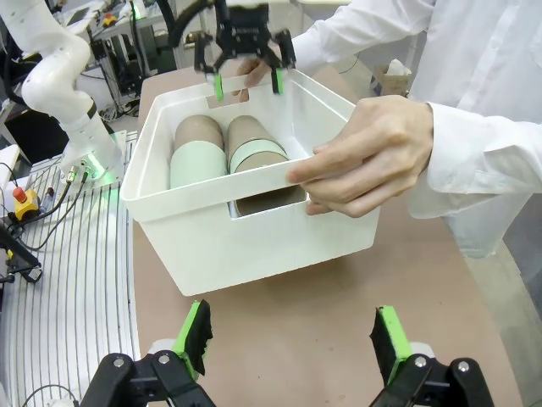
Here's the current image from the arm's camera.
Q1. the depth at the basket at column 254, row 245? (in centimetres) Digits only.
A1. 32.1

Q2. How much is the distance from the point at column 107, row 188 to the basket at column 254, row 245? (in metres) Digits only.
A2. 0.687

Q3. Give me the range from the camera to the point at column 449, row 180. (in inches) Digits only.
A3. 10.2

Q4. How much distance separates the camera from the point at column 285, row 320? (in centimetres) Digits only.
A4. 45.8

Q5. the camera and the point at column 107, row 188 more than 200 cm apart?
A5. nope

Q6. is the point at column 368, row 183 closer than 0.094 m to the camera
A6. nope

